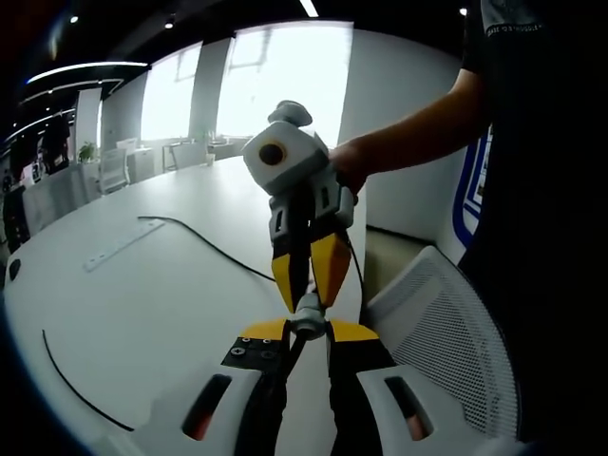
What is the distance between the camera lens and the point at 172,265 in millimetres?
358

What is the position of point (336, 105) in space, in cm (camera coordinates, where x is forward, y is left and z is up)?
(203.3, -34.5, 146.8)

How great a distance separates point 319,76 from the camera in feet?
6.307

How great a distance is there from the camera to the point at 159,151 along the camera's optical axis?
2.772 meters

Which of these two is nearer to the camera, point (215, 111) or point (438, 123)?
point (438, 123)

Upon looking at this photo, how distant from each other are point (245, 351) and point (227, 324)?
0.239 meters

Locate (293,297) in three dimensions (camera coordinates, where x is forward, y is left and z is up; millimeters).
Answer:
(148, 11, -52)

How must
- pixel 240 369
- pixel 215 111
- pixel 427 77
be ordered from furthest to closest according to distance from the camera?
pixel 215 111 → pixel 427 77 → pixel 240 369

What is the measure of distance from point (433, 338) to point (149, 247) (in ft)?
1.966

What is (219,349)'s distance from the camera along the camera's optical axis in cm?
23.0

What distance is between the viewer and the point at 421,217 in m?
2.155

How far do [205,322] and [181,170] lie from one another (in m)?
1.211

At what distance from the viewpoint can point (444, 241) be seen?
1957 millimetres

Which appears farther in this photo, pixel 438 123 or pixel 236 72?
pixel 236 72

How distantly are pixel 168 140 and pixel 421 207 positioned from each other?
443.0 cm

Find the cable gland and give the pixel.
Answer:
(306, 316)

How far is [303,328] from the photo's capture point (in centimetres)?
11.2

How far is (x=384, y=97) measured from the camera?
172.5cm
